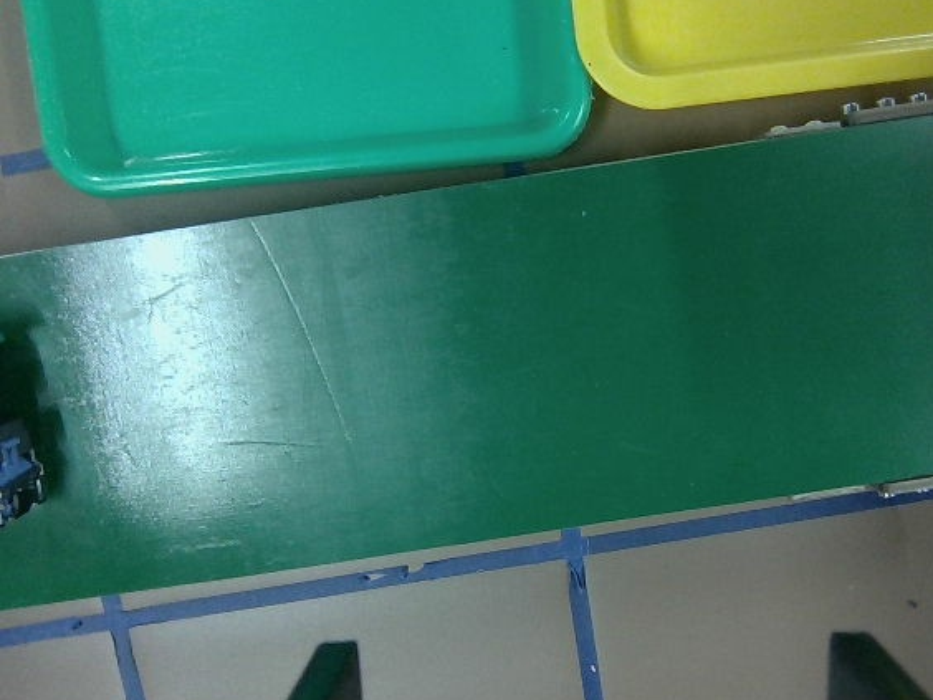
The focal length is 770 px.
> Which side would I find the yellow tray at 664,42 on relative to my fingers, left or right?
Right.
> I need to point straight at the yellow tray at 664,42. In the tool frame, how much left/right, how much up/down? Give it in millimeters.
51 mm right, 195 mm up.
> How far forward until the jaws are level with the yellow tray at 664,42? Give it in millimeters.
Approx. 235 mm.
